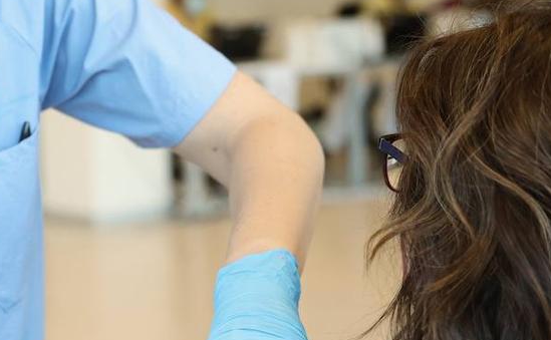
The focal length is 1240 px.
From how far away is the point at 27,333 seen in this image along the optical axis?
1.32 meters

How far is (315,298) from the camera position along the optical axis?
299 cm

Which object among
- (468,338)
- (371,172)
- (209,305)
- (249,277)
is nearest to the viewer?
(468,338)

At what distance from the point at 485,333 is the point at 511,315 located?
25 mm

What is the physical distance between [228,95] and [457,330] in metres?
0.55

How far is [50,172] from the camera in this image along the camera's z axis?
21.0 feet

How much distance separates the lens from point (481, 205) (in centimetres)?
95

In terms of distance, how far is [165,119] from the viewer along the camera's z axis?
55.1 inches

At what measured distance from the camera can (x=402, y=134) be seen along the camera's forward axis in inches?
39.6

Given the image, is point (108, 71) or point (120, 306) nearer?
point (108, 71)

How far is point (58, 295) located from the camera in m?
4.60

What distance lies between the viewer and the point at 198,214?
6.31m

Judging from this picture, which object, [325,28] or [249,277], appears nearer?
[249,277]

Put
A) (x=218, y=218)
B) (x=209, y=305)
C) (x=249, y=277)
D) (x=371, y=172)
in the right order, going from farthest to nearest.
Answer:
(x=371, y=172), (x=218, y=218), (x=209, y=305), (x=249, y=277)

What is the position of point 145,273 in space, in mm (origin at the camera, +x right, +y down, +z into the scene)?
(-521, 414, 4942)

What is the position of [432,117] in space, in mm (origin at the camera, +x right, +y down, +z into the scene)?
(121, -41, 986)

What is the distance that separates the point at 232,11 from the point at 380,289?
873cm

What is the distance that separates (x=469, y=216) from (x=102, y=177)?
5.27m

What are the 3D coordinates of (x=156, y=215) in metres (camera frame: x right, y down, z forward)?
(-0.61, 0.23, 6.32)

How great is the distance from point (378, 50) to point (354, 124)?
0.47 metres

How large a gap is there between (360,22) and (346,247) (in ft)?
7.43

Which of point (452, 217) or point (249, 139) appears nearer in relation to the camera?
point (452, 217)

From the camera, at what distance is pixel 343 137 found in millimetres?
7246
